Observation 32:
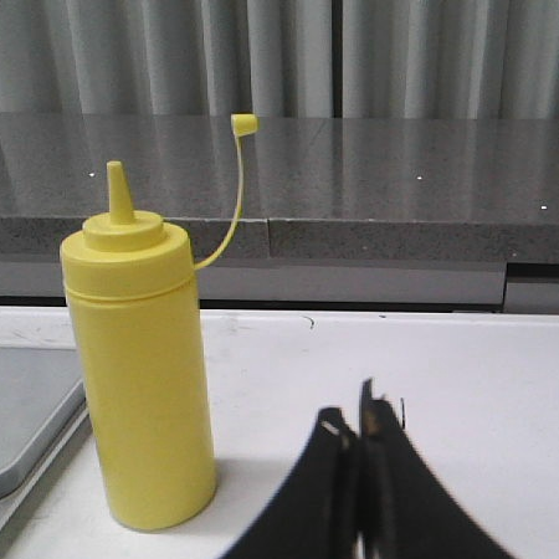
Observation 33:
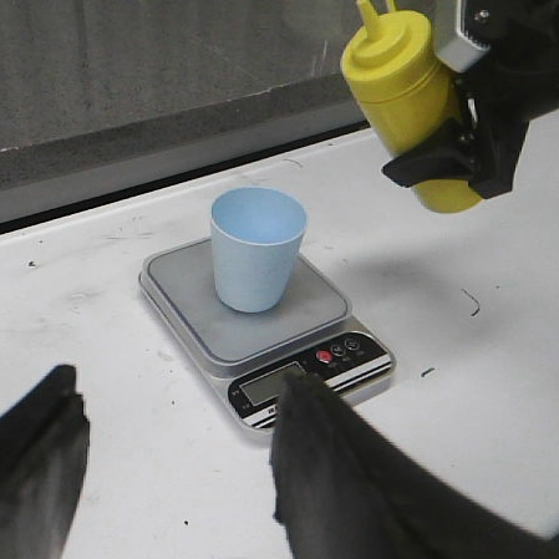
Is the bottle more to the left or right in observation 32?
left

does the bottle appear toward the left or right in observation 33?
right

